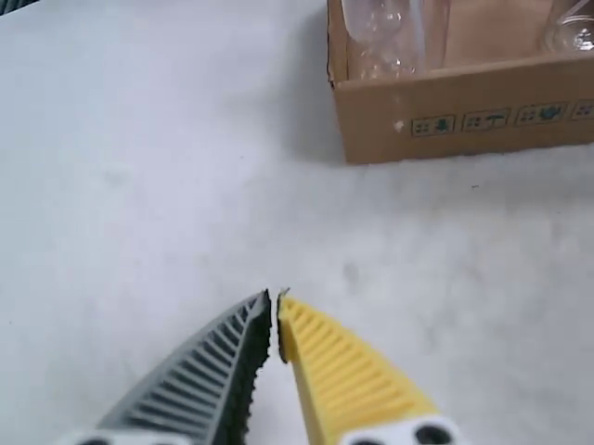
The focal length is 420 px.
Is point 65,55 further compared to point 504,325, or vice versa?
point 65,55

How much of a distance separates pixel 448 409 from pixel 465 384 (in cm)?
1.2

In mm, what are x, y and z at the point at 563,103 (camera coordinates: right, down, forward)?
(123, -57, 195)

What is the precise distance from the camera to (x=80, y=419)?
0.670ft

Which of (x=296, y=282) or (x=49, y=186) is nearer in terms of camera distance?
(x=296, y=282)

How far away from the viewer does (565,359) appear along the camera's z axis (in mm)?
170

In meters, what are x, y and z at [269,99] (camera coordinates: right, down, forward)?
(-0.020, -0.086, 0.286)

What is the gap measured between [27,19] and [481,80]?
451 millimetres

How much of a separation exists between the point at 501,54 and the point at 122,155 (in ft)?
0.833

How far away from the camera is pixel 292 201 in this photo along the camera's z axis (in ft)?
0.792

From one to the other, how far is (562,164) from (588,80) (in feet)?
0.146

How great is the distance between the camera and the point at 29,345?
235mm

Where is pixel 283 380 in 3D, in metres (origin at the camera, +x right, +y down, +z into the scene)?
(-0.007, 0.071, 0.192)

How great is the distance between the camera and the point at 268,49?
1.026 feet

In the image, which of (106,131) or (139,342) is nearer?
(139,342)

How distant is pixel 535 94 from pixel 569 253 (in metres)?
0.074

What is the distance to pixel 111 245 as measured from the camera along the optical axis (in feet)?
0.839

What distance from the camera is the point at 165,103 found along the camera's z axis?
309 millimetres

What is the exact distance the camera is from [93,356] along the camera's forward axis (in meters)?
0.220

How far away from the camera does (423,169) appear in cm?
23.0
